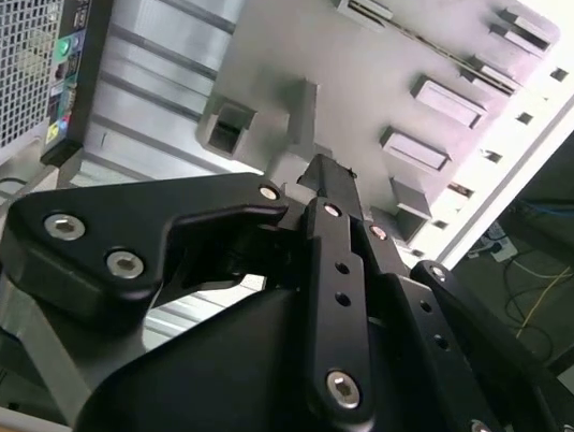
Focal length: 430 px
(1) How far does the surface at (373,177) lie from the point of view of this shot, in m?
Solution: About 0.372 m.
(2) What's the range from the camera to the surface at (96,68), in m?
Solution: About 0.322 m.
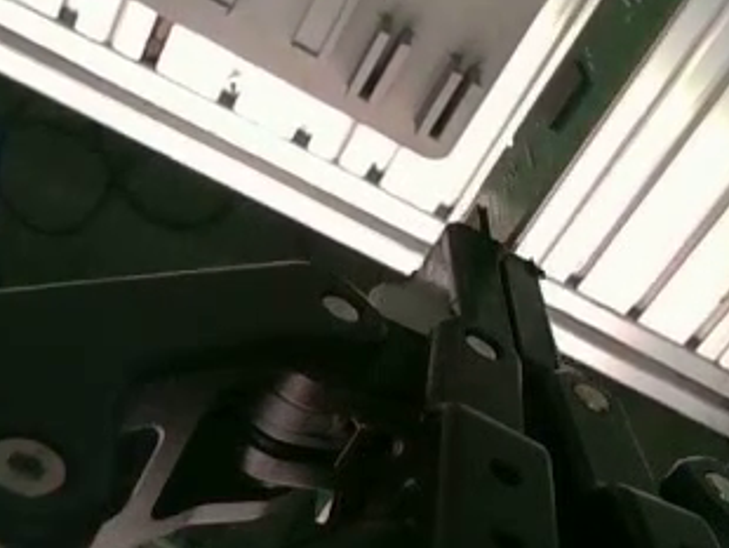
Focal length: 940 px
(3) How far does the surface at (259,412) lie from the point of view of this shot, in m?
Solution: About 0.111 m.
(4) What's the range from the camera to the surface at (622,337), in m?
Solution: About 0.506 m.
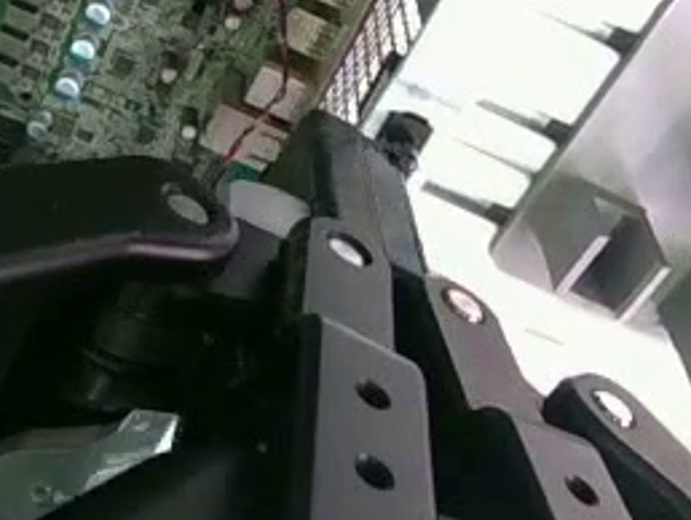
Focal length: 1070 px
(5) How far does the surface at (279,387) lie from the point of view of this shot, in m?
Solution: About 0.098 m.
(6) What's the range from the camera to the surface at (298,371), in m?
Solution: About 0.095 m.
